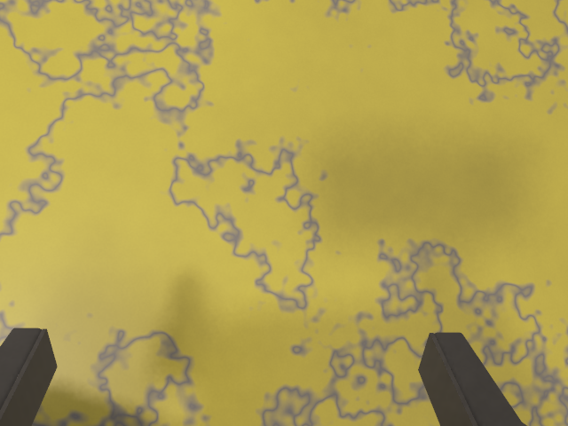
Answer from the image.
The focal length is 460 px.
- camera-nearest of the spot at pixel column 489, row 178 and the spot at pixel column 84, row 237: spot at pixel column 84, row 237
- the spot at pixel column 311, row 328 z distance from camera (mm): 170
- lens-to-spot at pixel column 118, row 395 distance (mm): 153
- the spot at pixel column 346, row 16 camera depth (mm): 198
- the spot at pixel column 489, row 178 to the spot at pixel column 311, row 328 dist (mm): 97
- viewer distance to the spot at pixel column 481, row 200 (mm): 193
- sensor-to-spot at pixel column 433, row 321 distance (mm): 179
